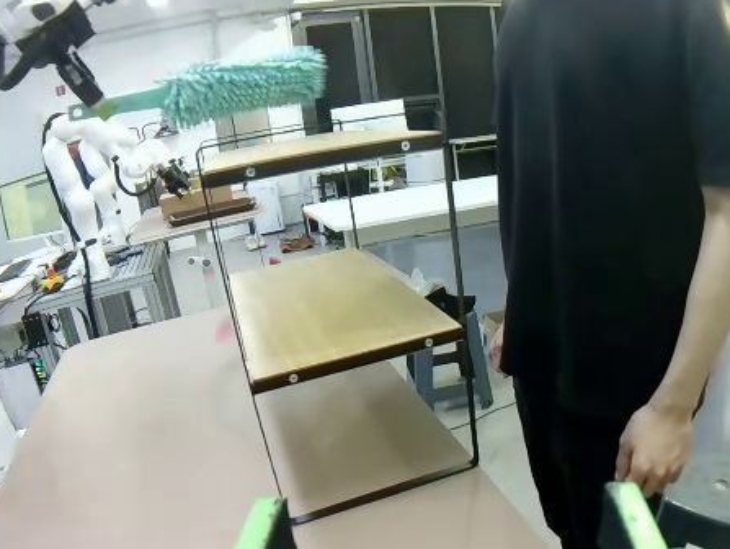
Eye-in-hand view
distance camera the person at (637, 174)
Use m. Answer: Somewhere near 0.562 meters.
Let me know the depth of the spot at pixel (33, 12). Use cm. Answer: Roughly 55.4 centimeters.
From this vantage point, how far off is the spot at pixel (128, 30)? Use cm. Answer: About 573.3 centimeters.
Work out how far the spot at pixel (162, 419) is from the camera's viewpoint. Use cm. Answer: Approximately 80.3 centimeters.
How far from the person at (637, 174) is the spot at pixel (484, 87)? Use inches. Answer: I get 294.0 inches.
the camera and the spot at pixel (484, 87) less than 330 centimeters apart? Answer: no
